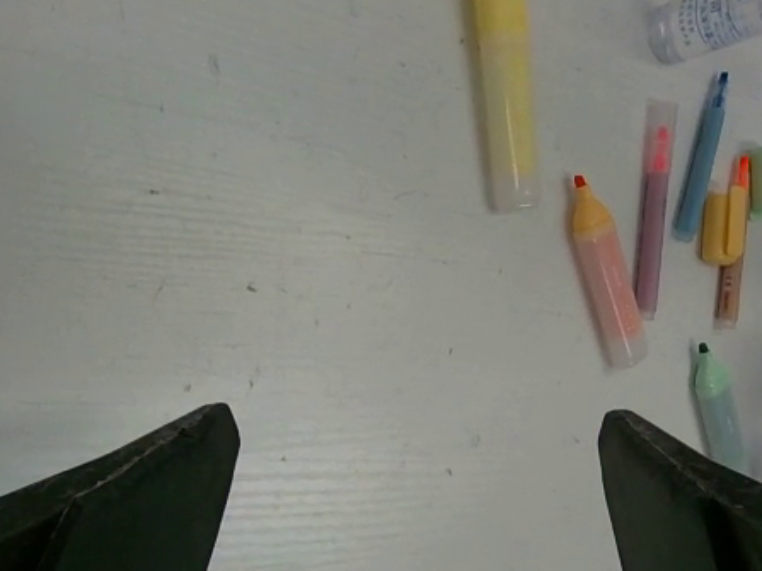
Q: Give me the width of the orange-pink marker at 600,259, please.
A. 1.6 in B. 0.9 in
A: B.
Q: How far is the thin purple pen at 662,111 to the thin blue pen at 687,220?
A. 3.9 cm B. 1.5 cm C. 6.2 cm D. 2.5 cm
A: C.
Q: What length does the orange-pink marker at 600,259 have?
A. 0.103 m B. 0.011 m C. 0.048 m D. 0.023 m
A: A.
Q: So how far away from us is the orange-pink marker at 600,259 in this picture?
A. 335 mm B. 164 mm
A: A.
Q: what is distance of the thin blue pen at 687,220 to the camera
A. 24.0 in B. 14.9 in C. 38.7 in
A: B.
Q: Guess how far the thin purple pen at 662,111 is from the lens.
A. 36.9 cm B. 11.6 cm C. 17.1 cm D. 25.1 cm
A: A.
